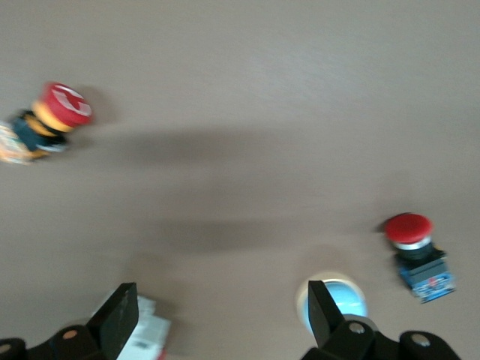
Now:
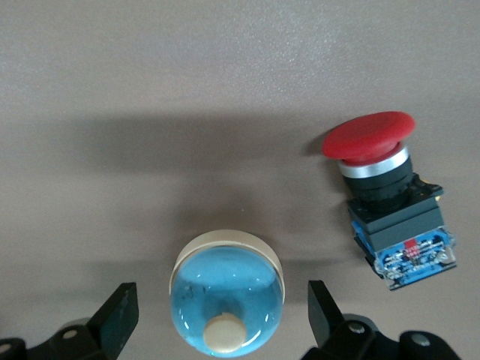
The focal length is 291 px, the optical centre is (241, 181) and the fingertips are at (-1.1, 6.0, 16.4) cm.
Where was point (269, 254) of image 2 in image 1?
[354, 285]
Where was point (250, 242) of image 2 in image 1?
[344, 279]
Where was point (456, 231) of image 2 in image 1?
[455, 270]
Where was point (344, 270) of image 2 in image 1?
[393, 292]
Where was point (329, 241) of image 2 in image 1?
[385, 276]
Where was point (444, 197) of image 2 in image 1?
[448, 253]
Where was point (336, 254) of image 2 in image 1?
[388, 283]
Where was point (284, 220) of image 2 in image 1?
[361, 266]
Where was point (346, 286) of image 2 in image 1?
[395, 300]
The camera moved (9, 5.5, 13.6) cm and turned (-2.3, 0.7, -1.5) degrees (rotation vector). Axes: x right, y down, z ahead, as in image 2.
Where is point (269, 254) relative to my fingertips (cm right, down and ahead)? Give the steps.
Match in image 1: (354, 285)
Lens distortion: small
With the camera's turn undone = (354, 285) rotated by (2.3, -0.7, 1.5) degrees = (346, 274)
Shift in x = 346 - 269 = 77 px
Pixels from centre = 346 - 241 = 105 px
Depth = (focal length * move right - pixels from centre * move ahead) / shift = (291 * 9 - 105 * 13.6) / 77 = (2619 - 1428) / 77 = 1191 / 77 = 15.5 cm
Right of the camera = (x - centre x) * depth / focal length = (269 - 241) * 15.5 / 291 = 1.5 cm
Down from the camera = (y - centre y) * depth / focal length = (254 - 181) * 15.5 / 291 = 3.9 cm
Offset = (right, down, depth) - fingertips = (1.5, 3.9, 15.5) - (-1.1, 6.0, 16.4) = (2.6, -2.1, -0.9) cm
Is that point where the fingertips would close? no
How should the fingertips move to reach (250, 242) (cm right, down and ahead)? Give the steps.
Match in image 1: (344, 279)
Lens distortion: small
With the camera's turn undone = (344, 279) rotated by (2.3, -0.7, 1.5) degrees = (336, 268)
Shift in x = 336 - 250 = 86 px
Pixels from centre = 336 - 241 = 95 px
Depth = (focal length * move right - pixels from centre * move ahead) / shift = (291 * 9 - 95 * 13.6) / 86 = (2619 - 1292) / 86 = 1327 / 86 = 15.4 cm
Right of the camera = (x - centre x) * depth / focal length = (250 - 241) * 15.4 / 291 = 0.5 cm
Down from the camera = (y - centre y) * depth / focal length = (242 - 181) * 15.4 / 291 = 3.2 cm
Offset = (right, down, depth) - fingertips = (0.5, 3.2, 15.4) - (-1.1, 6.0, 16.4) = (1.6, -2.8, -1.0) cm
Is that point where the fingertips would close? no
